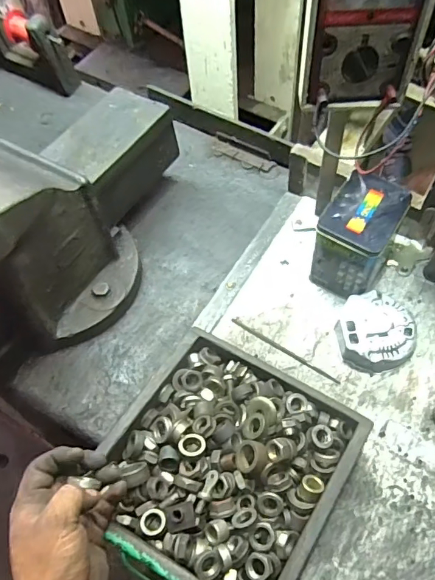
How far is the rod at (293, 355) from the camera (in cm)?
66.9
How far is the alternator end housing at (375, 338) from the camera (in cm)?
66.4
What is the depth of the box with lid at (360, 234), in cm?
67.9
